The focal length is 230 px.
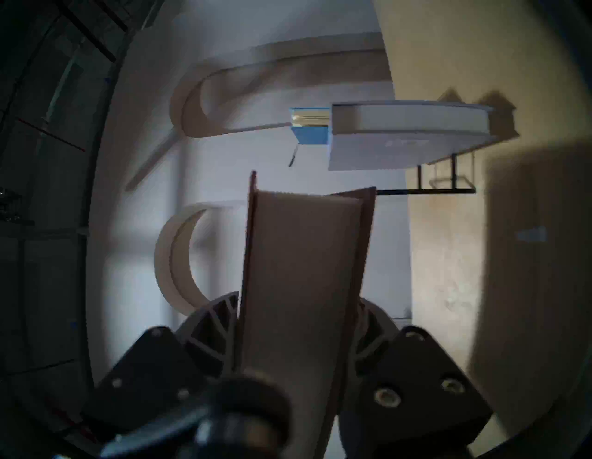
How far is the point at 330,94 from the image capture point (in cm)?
167.0

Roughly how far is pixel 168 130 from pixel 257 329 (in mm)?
2029

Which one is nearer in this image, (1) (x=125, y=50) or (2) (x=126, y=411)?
(2) (x=126, y=411)

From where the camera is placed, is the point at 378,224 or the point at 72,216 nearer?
the point at 378,224

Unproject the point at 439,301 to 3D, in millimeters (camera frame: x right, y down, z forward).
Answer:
(269, 132, 374)

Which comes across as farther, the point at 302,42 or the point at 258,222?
the point at 302,42

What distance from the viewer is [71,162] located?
7.332ft

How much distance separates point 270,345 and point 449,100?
42.3 centimetres

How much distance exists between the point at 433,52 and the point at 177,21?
2.832m

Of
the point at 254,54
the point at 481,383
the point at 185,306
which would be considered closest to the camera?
the point at 481,383

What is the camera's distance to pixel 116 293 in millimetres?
1593

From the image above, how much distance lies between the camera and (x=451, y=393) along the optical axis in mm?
52

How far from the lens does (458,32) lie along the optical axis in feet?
0.766

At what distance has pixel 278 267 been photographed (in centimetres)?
8.6

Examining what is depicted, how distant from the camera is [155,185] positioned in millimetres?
1640

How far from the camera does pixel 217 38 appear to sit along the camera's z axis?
68.15 inches

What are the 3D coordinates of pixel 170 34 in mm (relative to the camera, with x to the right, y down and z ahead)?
(-1218, -1960, 1882)

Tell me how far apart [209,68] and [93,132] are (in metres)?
1.289

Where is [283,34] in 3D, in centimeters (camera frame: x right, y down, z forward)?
(-5.5, -155.5, 160.4)

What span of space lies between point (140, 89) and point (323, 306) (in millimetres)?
2609

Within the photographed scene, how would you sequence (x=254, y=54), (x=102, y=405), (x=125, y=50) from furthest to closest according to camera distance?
1. (x=125, y=50)
2. (x=254, y=54)
3. (x=102, y=405)

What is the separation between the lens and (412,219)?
1.662 feet

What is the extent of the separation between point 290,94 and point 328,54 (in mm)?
500
